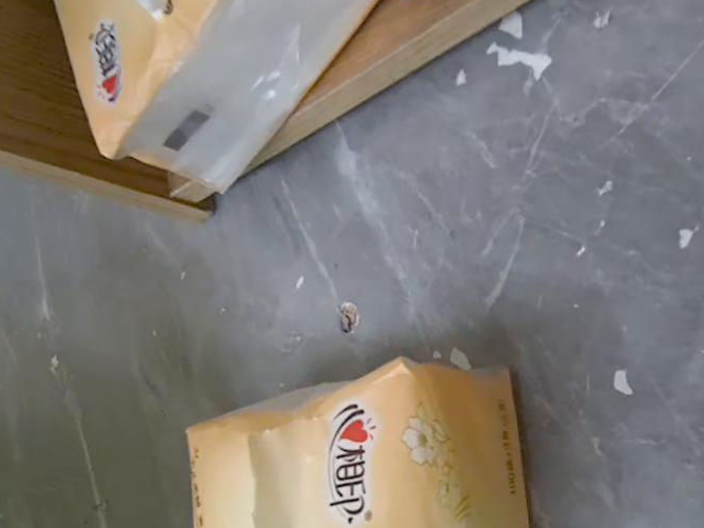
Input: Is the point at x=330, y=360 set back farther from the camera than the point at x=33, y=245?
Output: No
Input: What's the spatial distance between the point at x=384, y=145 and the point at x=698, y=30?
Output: 10.5cm
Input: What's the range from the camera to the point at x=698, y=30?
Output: 18.2cm
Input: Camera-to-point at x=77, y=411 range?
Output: 36.7cm
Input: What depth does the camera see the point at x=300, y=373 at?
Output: 26.3cm
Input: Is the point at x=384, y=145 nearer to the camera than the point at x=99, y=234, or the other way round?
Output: The point at x=384, y=145
